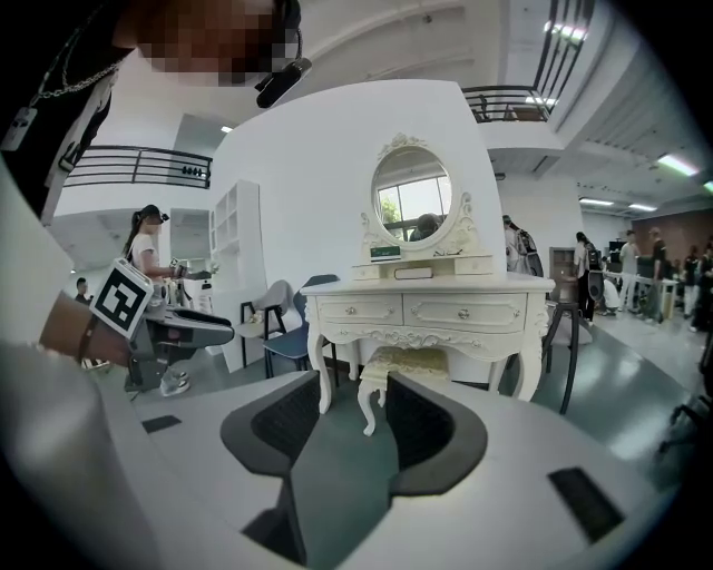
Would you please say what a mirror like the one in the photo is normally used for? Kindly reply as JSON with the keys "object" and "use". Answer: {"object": "mirror", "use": "looking at one's reflection, for example while grooming"}
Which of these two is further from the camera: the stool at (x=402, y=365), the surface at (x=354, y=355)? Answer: The surface at (x=354, y=355)
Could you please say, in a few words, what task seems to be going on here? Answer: Apparently collecting robot training data with hand-held grippers
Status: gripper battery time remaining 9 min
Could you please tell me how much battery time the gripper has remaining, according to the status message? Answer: The gripper has 9 minutes of battery time remaining.
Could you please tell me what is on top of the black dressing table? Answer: The dressing table is actually white or cream rather than black, and it has a mirror and a couple of small box-like items on top.
